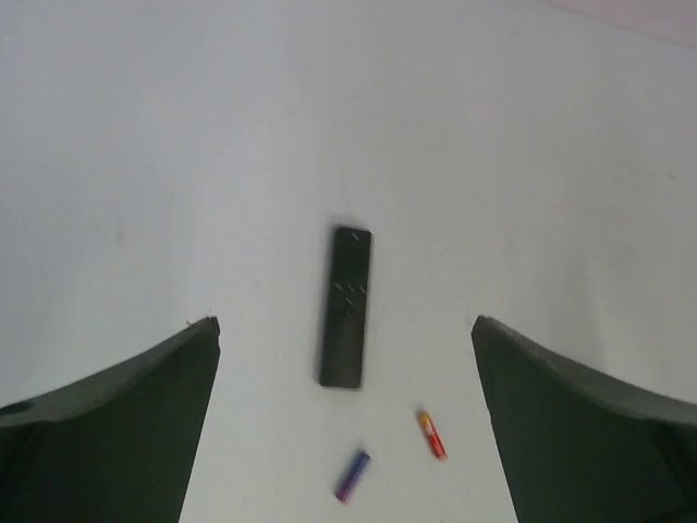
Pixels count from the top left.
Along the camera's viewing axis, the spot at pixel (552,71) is 54.0 cm out.
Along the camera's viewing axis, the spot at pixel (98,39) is 36.4 cm out.
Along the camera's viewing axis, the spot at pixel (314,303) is 37.8 cm out.
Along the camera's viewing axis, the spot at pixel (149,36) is 37.9 cm out.
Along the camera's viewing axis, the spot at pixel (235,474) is 33.0 cm out.
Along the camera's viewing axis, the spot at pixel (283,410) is 35.0 cm out.
